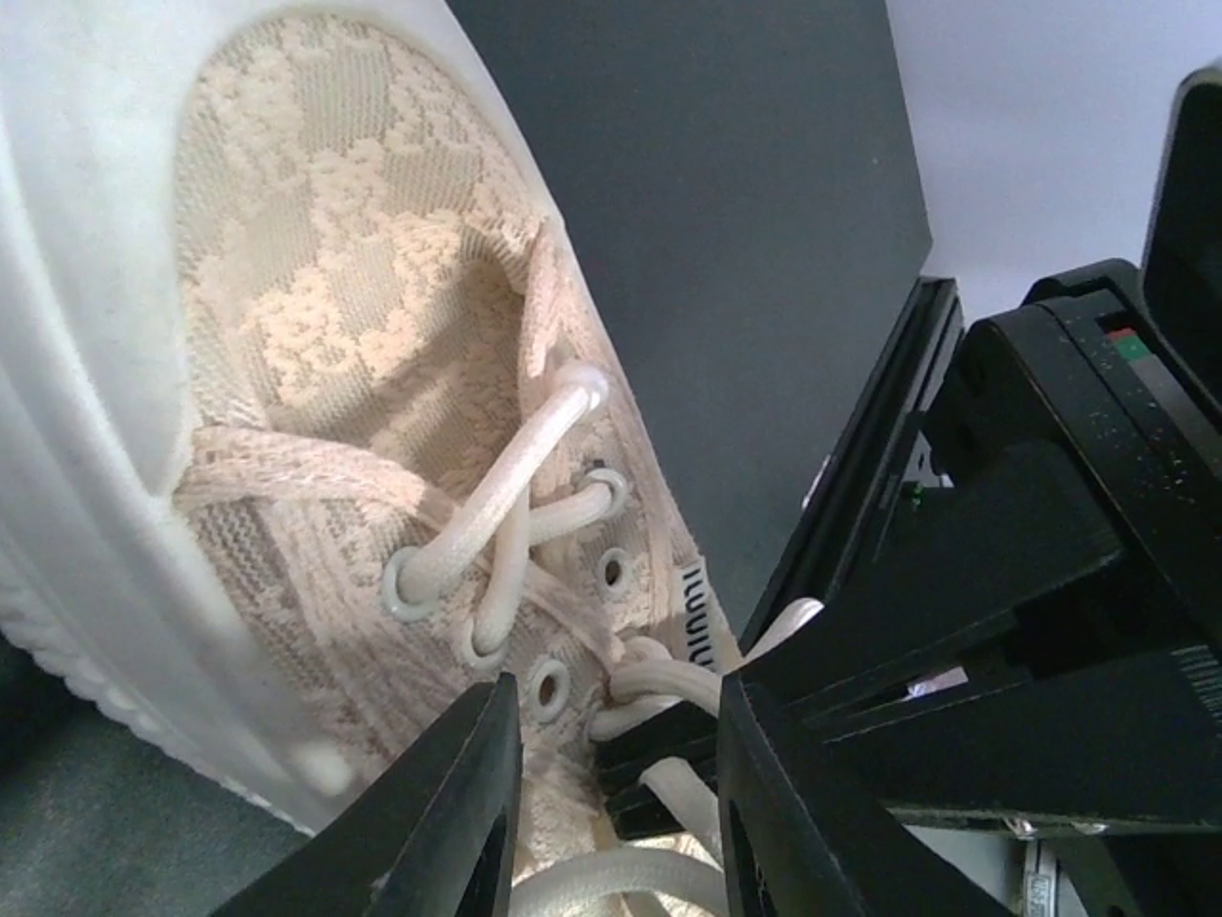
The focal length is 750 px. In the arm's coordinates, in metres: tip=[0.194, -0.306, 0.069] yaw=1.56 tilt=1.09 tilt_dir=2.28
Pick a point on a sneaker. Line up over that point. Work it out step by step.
Sneaker: at (329, 463)
Going straight down, the gripper lands at: (534, 713)
Error right in the picture ≈ -0.035 m
Error up in the picture ≈ 0.030 m
Picture right, in the arm's axes = (cos(yaw), sin(yaw)) = (cos(1.56), sin(1.56)) = (0.011, 1.000)
Picture up, in the arm's axes = (-sin(yaw), cos(yaw)) = (-1.000, 0.011)
Move = error right · picture right + error up · picture up = -0.035 · (0.011, 1.000) + 0.030 · (-1.000, 0.011) = (-0.030, -0.035) m
Target = tip + move = (0.194, -0.306) + (-0.030, -0.035) = (0.164, -0.341) m
Length of the move = √((-0.030)² + (-0.035)²) = 0.046 m
Lined up before moving (within 0.02 m)? 0.046 ≥ 0.02, so no
